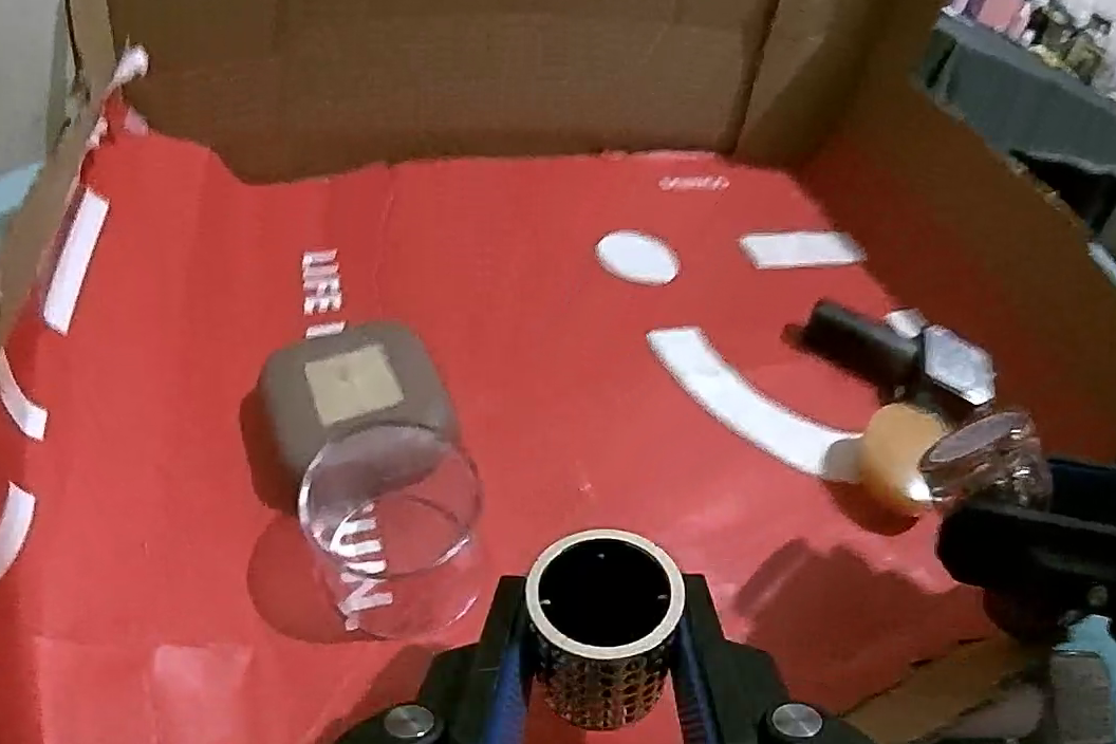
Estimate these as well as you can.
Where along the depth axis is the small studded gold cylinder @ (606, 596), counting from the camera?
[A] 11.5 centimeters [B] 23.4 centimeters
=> A
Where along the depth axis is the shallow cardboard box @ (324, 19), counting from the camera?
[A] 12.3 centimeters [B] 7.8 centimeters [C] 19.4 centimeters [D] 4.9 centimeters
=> C
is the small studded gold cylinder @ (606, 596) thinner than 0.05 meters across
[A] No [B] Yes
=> B
